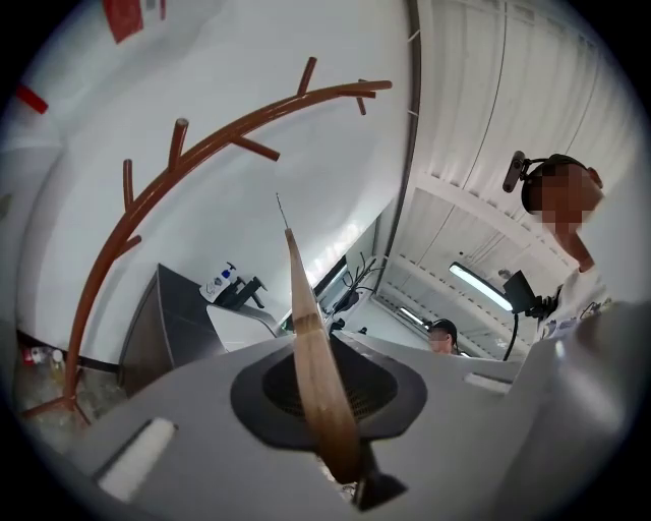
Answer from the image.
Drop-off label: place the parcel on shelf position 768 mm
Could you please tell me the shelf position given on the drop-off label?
768 mm
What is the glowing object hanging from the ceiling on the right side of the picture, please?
It is a light fixture.
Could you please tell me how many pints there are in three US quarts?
There are six US pints in three US quarts.
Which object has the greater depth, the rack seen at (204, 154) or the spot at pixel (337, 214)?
the spot at pixel (337, 214)
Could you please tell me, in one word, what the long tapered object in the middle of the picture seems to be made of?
Wood
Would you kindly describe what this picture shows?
A wide-angle view of an indoor workspace shows a brown branching stand against a white wall, a tapered object held up close to the camera, and two people wearing headgear on the right.
